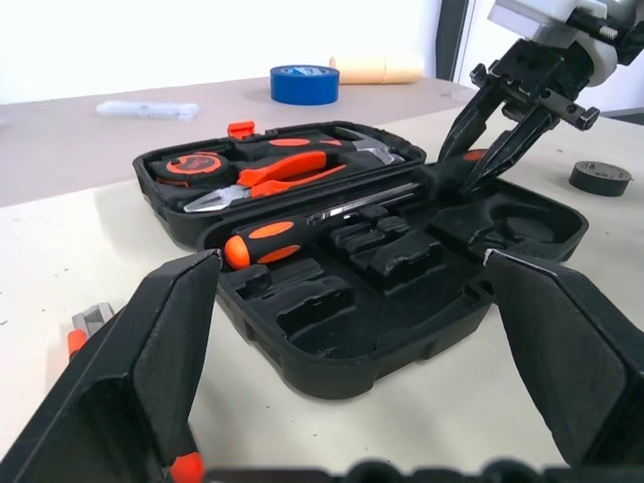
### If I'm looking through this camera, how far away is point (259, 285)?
21.1 centimeters

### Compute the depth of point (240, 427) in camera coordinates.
16.2 centimeters

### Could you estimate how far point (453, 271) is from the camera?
24.3 centimeters

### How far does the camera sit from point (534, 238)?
26.0 centimeters

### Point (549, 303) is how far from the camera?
7.6 centimeters

